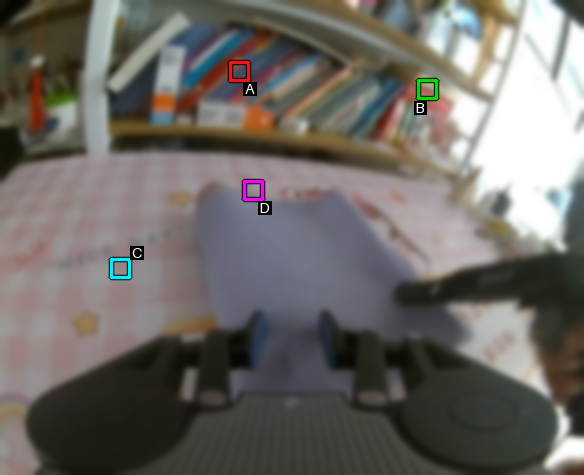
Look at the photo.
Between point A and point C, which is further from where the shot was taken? Probably point A.
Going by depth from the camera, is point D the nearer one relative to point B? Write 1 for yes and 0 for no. 1
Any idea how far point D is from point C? Best guess: 21.8 cm.
